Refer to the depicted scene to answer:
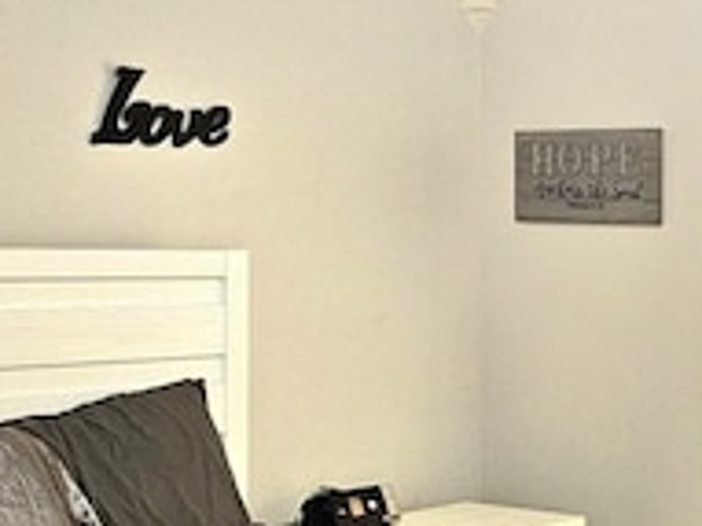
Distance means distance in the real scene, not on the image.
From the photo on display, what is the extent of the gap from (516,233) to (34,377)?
4.94 ft

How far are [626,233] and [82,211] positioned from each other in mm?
1414

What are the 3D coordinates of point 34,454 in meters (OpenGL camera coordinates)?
(-0.59, -0.36, -3.38)

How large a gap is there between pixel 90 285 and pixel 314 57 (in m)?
0.91

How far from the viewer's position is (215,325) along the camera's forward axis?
4.13m

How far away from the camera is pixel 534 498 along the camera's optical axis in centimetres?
475

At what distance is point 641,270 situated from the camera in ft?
14.6

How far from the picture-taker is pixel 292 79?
4.39m

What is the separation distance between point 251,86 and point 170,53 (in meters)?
0.25

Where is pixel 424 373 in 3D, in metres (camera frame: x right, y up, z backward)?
(0.20, -0.30, -4.72)

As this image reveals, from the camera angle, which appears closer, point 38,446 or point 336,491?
point 38,446

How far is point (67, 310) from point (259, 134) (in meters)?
0.73

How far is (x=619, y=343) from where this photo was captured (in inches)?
178

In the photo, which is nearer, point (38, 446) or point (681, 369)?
point (38, 446)

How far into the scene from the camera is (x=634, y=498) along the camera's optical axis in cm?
451

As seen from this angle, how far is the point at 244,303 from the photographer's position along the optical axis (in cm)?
418

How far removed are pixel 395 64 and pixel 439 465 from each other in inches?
43.9

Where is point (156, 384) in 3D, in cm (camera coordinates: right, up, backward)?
(-43, -27, -400)

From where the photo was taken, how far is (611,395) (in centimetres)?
453

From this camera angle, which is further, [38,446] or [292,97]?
[292,97]

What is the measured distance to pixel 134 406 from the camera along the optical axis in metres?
3.79
